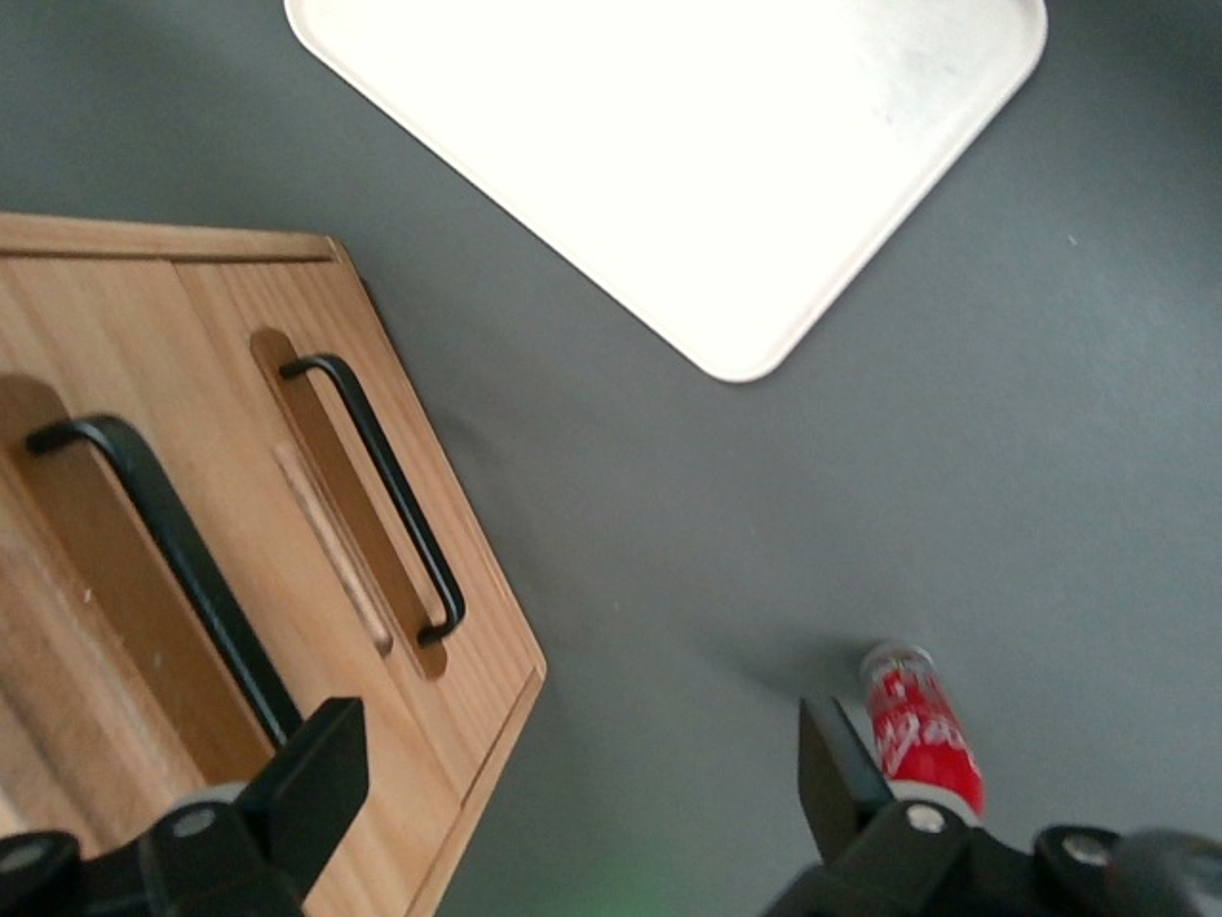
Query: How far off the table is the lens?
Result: 479 mm
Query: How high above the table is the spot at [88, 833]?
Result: 330 mm
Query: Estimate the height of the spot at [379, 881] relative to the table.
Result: 245 mm
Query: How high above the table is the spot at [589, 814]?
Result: 0 mm
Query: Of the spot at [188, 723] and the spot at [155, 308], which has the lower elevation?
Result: the spot at [155, 308]
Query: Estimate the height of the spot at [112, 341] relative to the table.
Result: 225 mm
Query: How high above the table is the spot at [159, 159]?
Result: 0 mm
